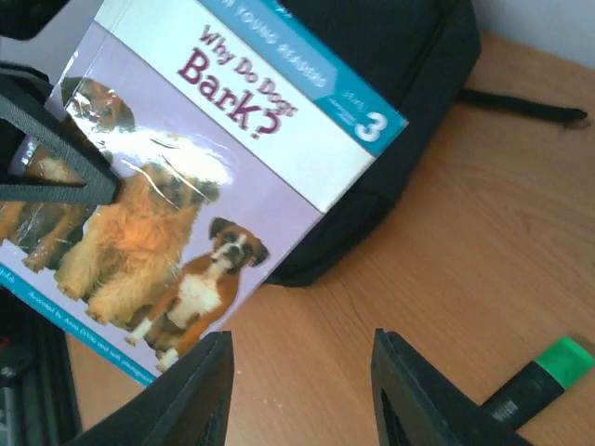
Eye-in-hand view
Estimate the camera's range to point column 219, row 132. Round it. 0.20 metres
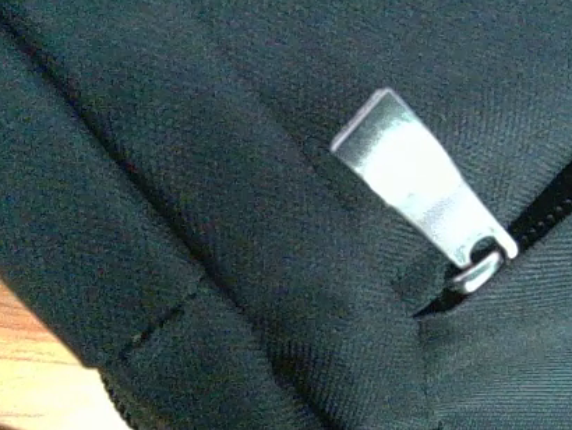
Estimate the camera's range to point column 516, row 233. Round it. 0.14 metres
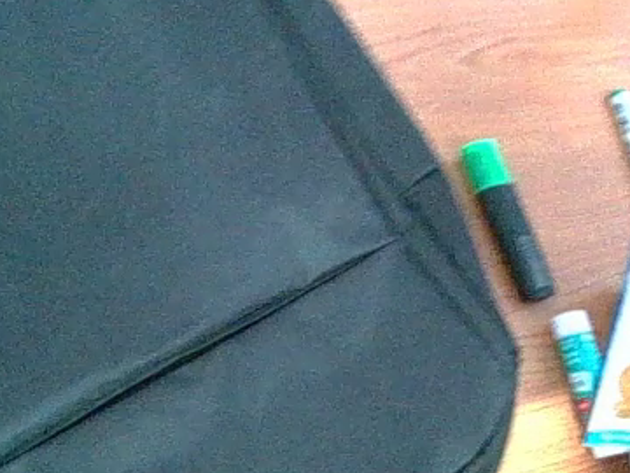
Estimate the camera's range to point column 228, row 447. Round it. 0.26 metres
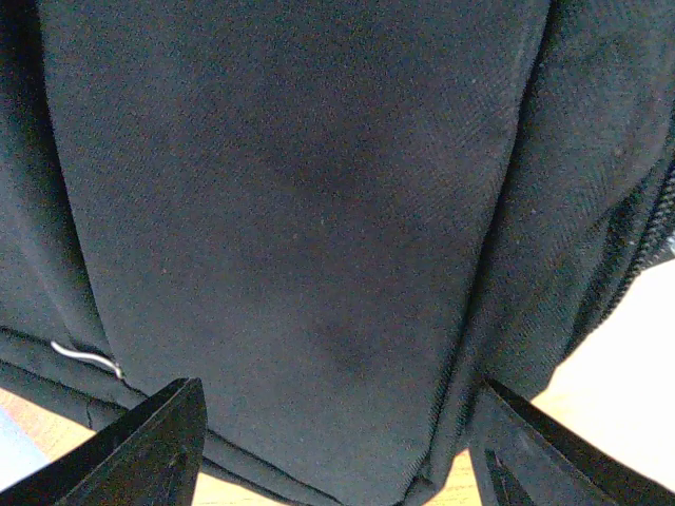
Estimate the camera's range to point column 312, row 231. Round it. 0.09 metres
